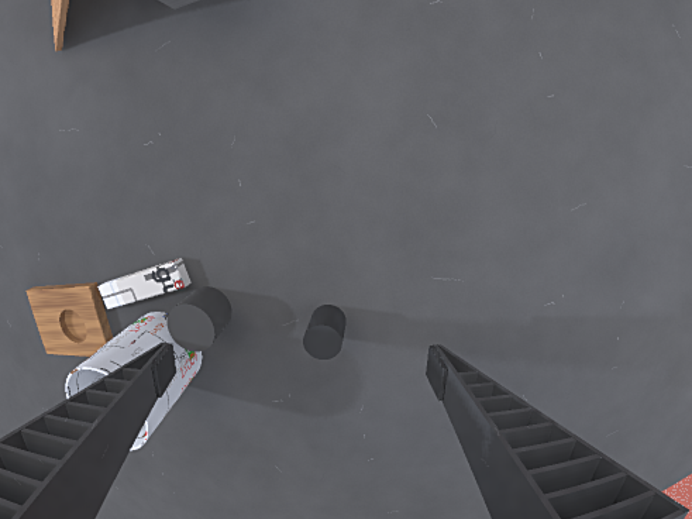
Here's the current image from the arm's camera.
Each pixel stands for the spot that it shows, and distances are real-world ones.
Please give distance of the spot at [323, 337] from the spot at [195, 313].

6.1 cm

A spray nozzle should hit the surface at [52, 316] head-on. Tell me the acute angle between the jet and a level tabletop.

88 deg

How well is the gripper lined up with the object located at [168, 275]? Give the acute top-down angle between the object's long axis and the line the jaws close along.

19 deg

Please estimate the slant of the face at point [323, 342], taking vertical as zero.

90 deg

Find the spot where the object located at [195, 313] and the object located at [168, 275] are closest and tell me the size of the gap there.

0.4 cm

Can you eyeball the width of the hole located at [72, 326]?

2.3 cm

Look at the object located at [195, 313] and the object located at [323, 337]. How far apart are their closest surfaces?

4.2 cm

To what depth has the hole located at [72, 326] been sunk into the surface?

0.5 cm

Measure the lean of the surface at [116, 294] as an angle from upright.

90 deg

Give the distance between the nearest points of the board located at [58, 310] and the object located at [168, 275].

0.7 cm

